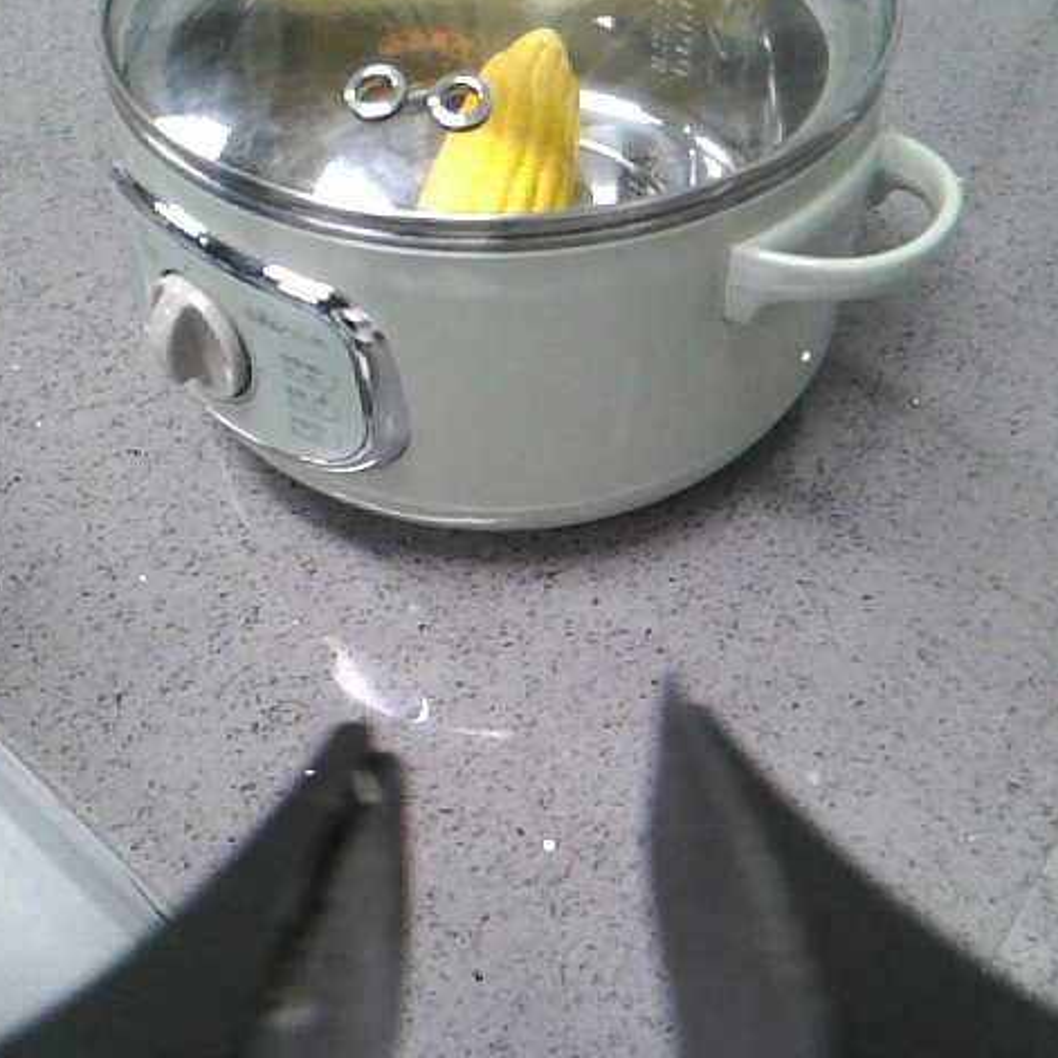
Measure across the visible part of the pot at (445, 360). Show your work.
Actual size: about 22.4 cm
Edge pixels: (133, 253), (931, 253)
Apparent size = 931 - 133 = 798 px
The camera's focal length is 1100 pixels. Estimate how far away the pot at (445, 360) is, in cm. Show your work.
Depth = focal length * actual size / apparent size = 1100 * 22.4 / 798 = 30.9 cm
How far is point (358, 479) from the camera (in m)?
0.341
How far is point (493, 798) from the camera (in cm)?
32.2
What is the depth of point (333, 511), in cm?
39.0
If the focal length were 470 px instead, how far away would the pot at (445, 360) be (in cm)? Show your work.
Depth = focal length * actual size / apparent size = 470 * 22.4 / 798 = 13.2 cm
